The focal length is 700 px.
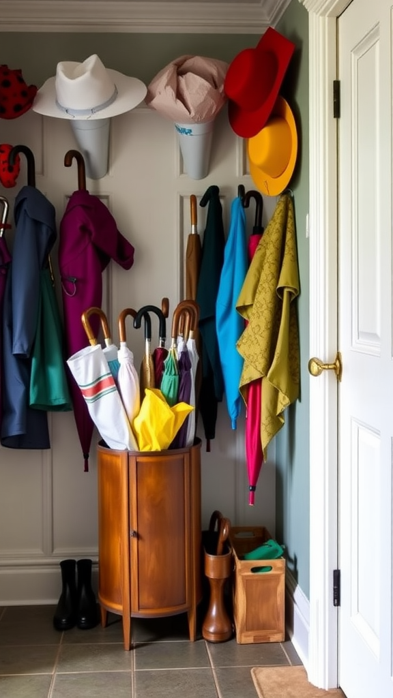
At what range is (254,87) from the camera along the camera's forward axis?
2.47 m

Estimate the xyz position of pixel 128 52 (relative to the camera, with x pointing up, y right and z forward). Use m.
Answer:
(1.21, -0.28, 2.86)

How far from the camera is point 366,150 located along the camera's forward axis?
192 centimetres

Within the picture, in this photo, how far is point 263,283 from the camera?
249 centimetres

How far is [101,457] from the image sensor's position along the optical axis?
259 centimetres

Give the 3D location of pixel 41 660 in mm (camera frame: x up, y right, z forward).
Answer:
(-1073, -535, 2426)

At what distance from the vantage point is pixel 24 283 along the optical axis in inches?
104

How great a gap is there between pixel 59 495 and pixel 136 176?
1.36 meters

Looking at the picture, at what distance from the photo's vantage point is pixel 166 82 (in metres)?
2.62

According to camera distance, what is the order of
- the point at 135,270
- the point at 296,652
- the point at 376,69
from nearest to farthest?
the point at 376,69
the point at 296,652
the point at 135,270

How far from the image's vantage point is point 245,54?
2.45 m

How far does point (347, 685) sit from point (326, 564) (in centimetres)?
37

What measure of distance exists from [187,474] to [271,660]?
69 cm

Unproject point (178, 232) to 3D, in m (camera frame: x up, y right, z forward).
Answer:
(0.48, -0.07, 2.91)

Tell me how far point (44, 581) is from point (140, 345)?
1.06 m

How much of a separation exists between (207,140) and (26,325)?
3.33 ft

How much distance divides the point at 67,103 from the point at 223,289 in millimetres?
902

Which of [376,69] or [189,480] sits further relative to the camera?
[189,480]

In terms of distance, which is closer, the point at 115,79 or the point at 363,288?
the point at 363,288

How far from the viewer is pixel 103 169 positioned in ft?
9.39

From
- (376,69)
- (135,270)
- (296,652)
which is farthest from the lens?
(135,270)

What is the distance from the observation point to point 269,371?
8.00 ft

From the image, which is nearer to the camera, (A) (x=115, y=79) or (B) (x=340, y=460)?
(B) (x=340, y=460)
